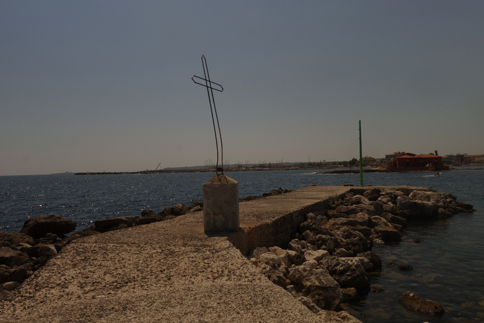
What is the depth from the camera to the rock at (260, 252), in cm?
569.1
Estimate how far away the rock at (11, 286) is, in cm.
479.1
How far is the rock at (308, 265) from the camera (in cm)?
542.6
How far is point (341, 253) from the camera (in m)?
6.998
